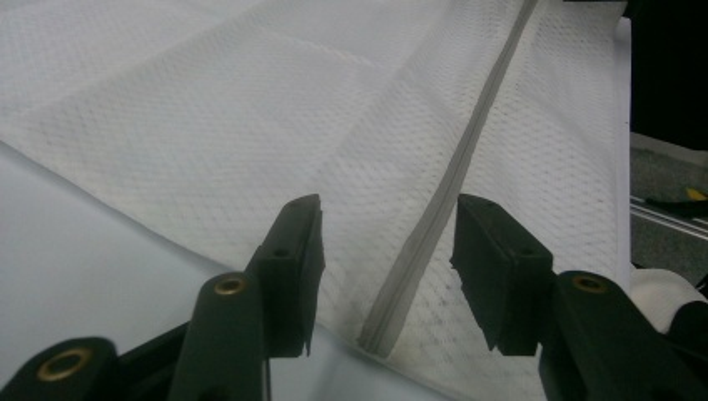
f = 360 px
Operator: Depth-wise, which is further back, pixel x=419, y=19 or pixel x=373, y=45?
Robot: pixel x=419, y=19
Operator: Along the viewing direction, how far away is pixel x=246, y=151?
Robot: 20.4 centimetres
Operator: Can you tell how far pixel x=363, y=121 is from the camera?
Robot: 23.0 centimetres
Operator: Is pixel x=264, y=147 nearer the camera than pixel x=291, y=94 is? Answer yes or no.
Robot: yes
